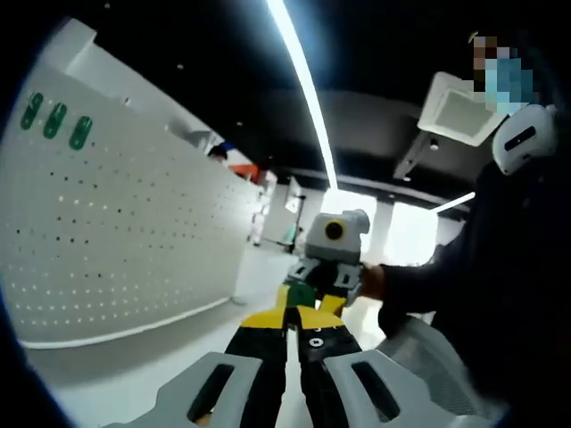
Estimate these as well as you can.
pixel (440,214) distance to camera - 4.49 meters
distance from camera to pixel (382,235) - 4.98 meters
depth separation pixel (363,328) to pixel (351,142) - 2.89 meters
